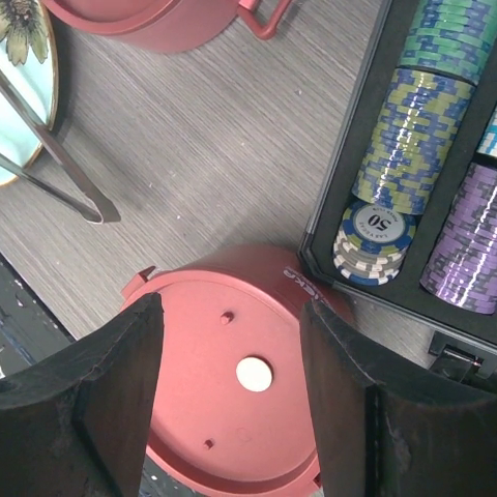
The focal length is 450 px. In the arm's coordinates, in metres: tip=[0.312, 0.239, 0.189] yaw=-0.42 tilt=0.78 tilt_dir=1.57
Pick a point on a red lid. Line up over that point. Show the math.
Red lid: at (230, 437)
Going straight down, the gripper lands at: (314, 249)
Gap right in the picture ≈ -0.041 m
Gap up in the picture ≈ -0.111 m
Picture right, in the arm's axes = (cos(yaw), sin(yaw)) = (cos(-0.42), sin(-0.42)) = (0.913, -0.408)
Picture up, in the arm's axes = (-sin(yaw), cos(yaw)) = (0.408, 0.913)
Move = gap right × picture right + gap up × picture up = -0.041 × (0.913, -0.408) + (-0.111) × (0.408, 0.913) = (-0.083, -0.085) m
Target = tip + move = (0.312, 0.239) + (-0.083, -0.085) = (0.229, 0.154) m
Distance to move = √((-0.083)² + (-0.085)²) = 0.119 m
Lined up before the move (within 0.02 m)? 0.119 ≥ 0.02, so no
